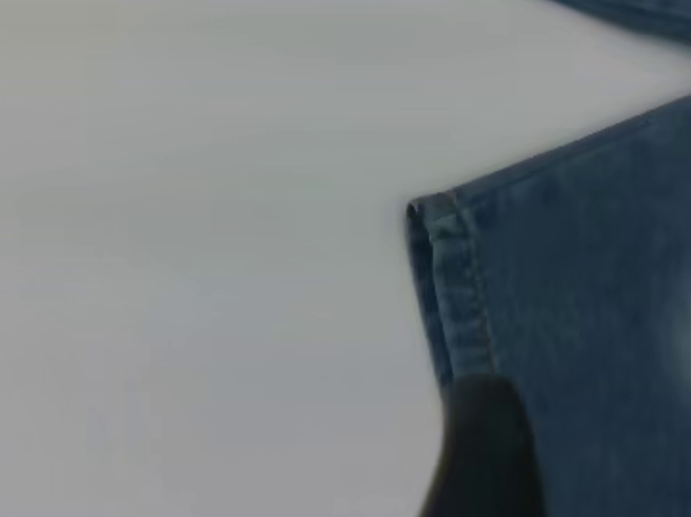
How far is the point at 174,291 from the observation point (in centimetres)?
49.4

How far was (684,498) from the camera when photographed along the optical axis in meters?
0.458

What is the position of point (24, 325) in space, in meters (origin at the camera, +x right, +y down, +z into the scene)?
(-0.133, 0.028, 0.490)

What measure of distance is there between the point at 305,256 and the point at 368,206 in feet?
0.118

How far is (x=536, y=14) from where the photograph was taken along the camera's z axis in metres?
0.544

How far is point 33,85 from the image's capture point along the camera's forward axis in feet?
1.750

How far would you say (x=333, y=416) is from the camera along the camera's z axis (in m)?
0.473

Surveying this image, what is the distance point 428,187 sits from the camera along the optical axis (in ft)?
1.676

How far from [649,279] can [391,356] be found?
0.112m

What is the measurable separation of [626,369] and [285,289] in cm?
14.2

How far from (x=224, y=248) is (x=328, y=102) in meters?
0.084

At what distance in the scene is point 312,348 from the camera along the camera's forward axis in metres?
0.484

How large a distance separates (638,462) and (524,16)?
21.1 cm

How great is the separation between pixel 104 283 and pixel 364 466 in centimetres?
13.3

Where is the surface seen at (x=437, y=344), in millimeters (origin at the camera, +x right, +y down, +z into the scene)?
(38, 35, 483)

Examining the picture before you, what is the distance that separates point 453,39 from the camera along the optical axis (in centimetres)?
54.0

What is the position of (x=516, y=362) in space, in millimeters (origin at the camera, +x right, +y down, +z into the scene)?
(69, 42, 478)

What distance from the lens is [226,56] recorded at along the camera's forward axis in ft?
1.765
